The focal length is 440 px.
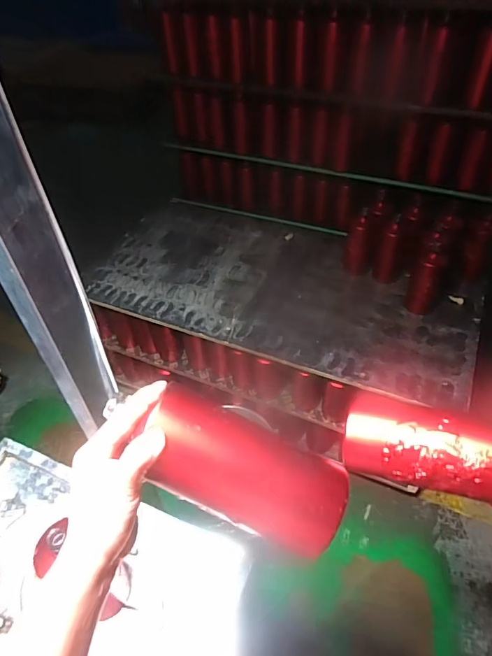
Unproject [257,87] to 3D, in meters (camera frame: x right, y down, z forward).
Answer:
(0.036, -0.757, 1.381)

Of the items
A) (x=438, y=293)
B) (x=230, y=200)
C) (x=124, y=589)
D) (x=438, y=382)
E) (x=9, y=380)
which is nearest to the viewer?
(x=124, y=589)

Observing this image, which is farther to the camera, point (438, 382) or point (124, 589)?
point (438, 382)

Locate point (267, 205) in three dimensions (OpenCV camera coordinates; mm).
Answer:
(79, -454, 1630)

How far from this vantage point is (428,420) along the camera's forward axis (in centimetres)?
104.5

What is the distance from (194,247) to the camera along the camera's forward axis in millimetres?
1529

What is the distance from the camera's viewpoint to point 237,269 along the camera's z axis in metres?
1.44

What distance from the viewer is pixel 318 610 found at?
57.46 inches

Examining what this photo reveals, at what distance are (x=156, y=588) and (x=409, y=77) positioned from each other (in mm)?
1318

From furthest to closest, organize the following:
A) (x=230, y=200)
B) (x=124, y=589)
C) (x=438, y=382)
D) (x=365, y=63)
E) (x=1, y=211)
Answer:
(x=230, y=200) → (x=365, y=63) → (x=438, y=382) → (x=124, y=589) → (x=1, y=211)

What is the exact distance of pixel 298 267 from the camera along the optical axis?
56.15 inches

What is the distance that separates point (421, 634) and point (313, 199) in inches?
52.59

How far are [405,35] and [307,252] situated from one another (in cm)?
64.2

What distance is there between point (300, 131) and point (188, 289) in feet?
2.04

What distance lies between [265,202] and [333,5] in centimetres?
62.9

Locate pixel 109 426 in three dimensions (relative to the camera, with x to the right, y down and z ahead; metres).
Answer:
(-0.113, 0.081, 0.362)

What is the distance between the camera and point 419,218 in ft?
4.17

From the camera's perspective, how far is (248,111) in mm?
1446

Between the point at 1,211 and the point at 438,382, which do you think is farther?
the point at 438,382

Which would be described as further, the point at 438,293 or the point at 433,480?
the point at 438,293

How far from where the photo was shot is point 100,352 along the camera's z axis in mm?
566

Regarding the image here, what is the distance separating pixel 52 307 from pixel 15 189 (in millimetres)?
132

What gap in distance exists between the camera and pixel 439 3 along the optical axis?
3.421ft
